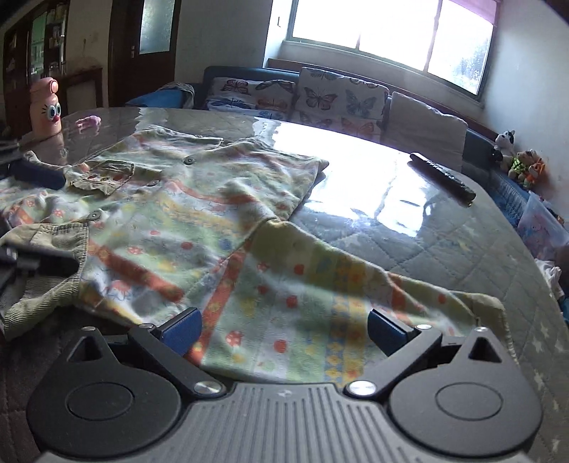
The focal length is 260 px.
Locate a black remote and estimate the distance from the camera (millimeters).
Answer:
(442, 176), 438 millimeters

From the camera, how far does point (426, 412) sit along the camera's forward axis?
4.4 centimetres

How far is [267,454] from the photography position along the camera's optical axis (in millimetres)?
37

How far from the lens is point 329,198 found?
305 mm

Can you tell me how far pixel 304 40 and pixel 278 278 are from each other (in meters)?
2.682

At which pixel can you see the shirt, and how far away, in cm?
(171, 199), 24.8 cm

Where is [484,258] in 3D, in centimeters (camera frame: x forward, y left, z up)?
(26.8, -25.7, -1.5)

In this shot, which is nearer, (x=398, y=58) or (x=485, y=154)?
(x=485, y=154)

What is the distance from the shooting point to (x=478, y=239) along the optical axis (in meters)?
0.303

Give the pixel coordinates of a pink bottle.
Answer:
(44,106)

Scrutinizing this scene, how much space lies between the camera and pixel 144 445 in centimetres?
3.5

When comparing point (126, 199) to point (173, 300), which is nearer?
point (173, 300)

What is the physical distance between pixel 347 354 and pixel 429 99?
2.678m

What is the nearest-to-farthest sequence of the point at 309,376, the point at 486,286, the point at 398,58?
the point at 309,376 → the point at 486,286 → the point at 398,58

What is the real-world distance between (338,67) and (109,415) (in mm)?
2621

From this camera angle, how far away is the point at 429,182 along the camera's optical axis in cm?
42.5

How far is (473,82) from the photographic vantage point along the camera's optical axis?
70.03 inches

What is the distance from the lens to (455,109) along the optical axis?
6.325ft

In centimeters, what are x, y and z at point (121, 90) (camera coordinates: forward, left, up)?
(198.4, 168.6, 161.3)

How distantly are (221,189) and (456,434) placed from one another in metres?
0.287
